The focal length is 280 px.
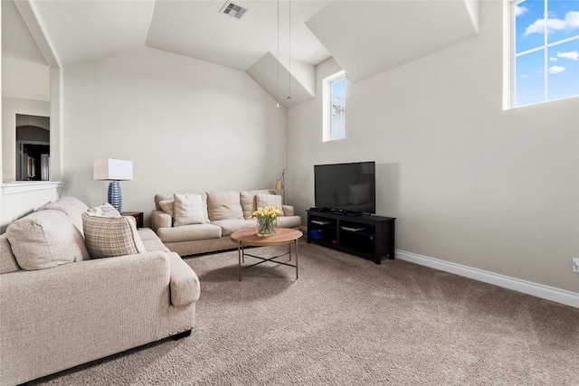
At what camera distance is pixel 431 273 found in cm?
312

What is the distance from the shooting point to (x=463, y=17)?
9.26ft

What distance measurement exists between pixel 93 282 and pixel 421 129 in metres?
3.57

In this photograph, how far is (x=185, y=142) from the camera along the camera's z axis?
4793mm

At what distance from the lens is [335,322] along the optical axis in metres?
2.04

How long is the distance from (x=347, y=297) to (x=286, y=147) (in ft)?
13.1

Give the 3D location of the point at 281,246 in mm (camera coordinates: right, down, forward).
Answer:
(-120, 832, 4305)

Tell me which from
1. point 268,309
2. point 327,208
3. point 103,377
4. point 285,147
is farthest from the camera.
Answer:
point 285,147

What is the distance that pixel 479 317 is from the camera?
211 cm

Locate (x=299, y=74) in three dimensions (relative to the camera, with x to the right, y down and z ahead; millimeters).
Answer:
(187, -2132, 4969)

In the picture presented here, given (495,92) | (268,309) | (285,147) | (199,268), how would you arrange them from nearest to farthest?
1. (268,309)
2. (495,92)
3. (199,268)
4. (285,147)

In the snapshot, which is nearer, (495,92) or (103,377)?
(103,377)

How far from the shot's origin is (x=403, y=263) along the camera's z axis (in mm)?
3510

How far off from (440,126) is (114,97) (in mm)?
4595

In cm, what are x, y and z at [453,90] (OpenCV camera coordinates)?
(184, -115, 310)

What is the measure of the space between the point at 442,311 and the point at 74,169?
15.8 ft

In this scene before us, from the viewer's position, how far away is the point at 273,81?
17.2 feet

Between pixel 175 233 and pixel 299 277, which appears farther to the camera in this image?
pixel 175 233

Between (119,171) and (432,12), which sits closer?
(432,12)

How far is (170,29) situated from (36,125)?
2316mm

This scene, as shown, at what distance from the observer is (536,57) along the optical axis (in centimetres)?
262

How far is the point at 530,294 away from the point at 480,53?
241cm

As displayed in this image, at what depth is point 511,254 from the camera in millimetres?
2678
